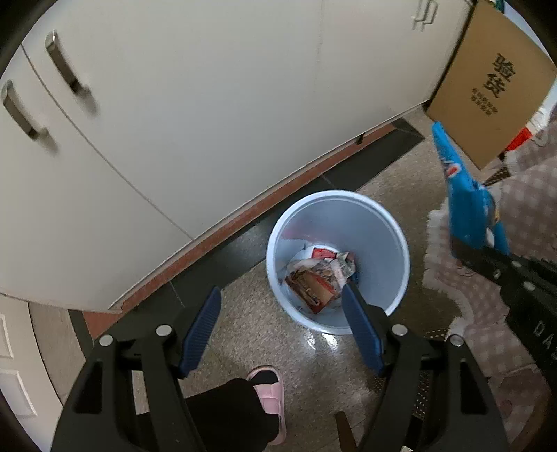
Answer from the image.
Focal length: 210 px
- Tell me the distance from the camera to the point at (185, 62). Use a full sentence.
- In this image, the depth of the point at (185, 62) is roughly 18 centimeters.
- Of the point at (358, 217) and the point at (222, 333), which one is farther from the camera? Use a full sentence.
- Between the point at (358, 217) and the point at (222, 333), the one that lies farther from the camera is the point at (222, 333).
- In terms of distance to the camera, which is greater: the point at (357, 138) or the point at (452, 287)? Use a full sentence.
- Out of the point at (357, 138) and the point at (452, 287), the one further from the camera is the point at (357, 138).
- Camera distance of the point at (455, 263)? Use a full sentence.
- The depth at the point at (455, 263) is 29 centimeters.
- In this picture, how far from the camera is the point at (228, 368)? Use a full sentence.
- From the viewpoint of this photo, the point at (228, 368) is 49 centimeters away.
